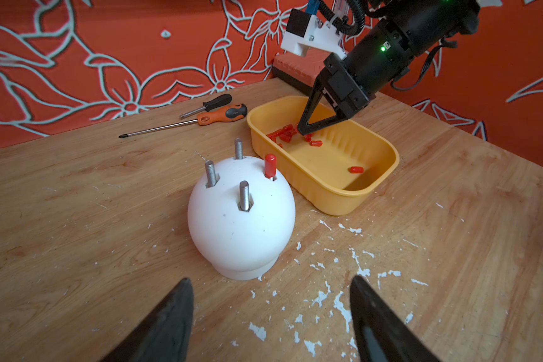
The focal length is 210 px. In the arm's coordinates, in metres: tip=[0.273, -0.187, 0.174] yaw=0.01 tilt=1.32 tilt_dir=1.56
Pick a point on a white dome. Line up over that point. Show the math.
White dome: at (241, 223)
Spot straight below the gripper: (262, 359)
Gap right in the picture ≈ -0.022 m
Gap up in the picture ≈ 0.070 m
Picture right, in the arm's axes = (cos(yaw), sin(yaw)) = (cos(0.01), sin(0.01)) = (1.000, 0.010)
Picture up, in the arm's axes = (-sin(yaw), cos(yaw)) = (-0.010, 1.000)
Move = gap right × picture right + gap up × picture up = -0.022 × (1.000, 0.010) + 0.070 × (-0.010, 1.000) = (-0.023, 0.070) m
Goal = tip + move = (0.273, -0.187) + (-0.023, 0.070) = (0.250, -0.117) m
Distance to move = √((-0.023)² + 0.070²) = 0.074 m
Lined up to begin with (within 0.02 m)? 0.074 ≥ 0.02, so no
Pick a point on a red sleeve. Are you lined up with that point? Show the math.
Red sleeve: at (270, 166)
Spot straight below the gripper: (262, 359)
Gap right in the picture ≈ 0.002 m
Gap up in the picture ≈ 0.113 m
Picture right, in the arm's axes = (cos(yaw), sin(yaw)) = (cos(0.01), sin(0.01)) = (1.000, 0.010)
Picture up, in the arm's axes = (-sin(yaw), cos(yaw)) = (-0.010, 1.000)
Move = gap right × picture right + gap up × picture up = 0.002 × (1.000, 0.010) + 0.113 × (-0.010, 1.000) = (0.001, 0.113) m
Goal = tip + move = (0.273, -0.187) + (0.001, 0.113) = (0.274, -0.074) m
Distance to move = √(0.001² + 0.113²) = 0.113 m
Lined up (within 0.02 m)? 0.113 ≥ 0.02, so no
